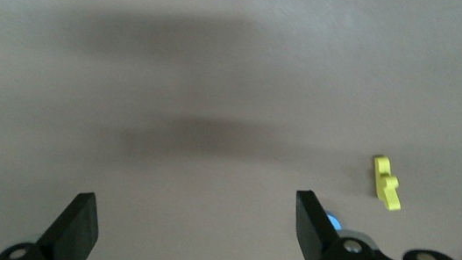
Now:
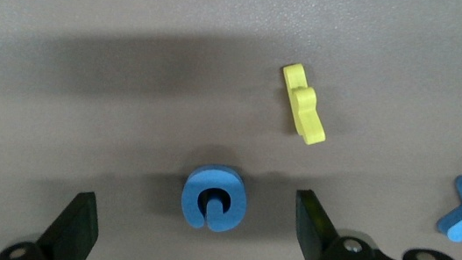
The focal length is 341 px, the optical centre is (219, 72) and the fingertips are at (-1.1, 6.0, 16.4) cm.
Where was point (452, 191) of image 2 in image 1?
out of view
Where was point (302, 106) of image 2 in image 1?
[388, 186]
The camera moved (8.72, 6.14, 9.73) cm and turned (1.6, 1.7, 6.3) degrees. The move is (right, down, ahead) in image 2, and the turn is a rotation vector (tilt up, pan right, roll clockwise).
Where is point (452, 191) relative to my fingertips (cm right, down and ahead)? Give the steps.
Same point in image 1: out of view, so can't triangulate
Depth by eye ≈ 16.8 cm
Right of the camera ≈ 11.7 cm
Down from the camera ≈ 5.9 cm
From the fingertips = (right, down, depth) - fingertips = (11.7, 5.9, 16.8) - (-1.1, 6.0, 16.4) = (12.8, -0.1, 0.4) cm
Would the fingertips close on that exact spot? no
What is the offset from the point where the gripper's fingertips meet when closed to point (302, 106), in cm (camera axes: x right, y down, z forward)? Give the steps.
Same point in image 1: (388, 186)
Lens distortion: small
With the camera's turn undone = (388, 186) rotated by (-1.6, -1.7, -6.3) degrees = (389, 176)
Disparity in x = 389 - 302 = 87 px
Pixels from centre = 389 - 219 = 170 px
Depth = (focal length * move right - pixels from centre * move ahead) / disparity = (341 * 8.72 - 170 * 9.73) / 87 = (2973.52 - 1654.1) / 87 = 1319.42 / 87 = 15.2 cm
Right of the camera = (x - centre x) * depth / focal length = (302 - 219) * 15.2 / 341 = 3.7 cm
Down from the camera = (y - centre y) * depth / focal length = (106 - 72) * 15.2 / 341 = 1.5 cm
From the fingertips = (right, down, depth) - fingertips = (3.7, 1.5, 15.2) - (-1.1, 6.0, 16.4) = (4.8, -4.5, -1.2) cm
Would the fingertips close on that exact spot? no
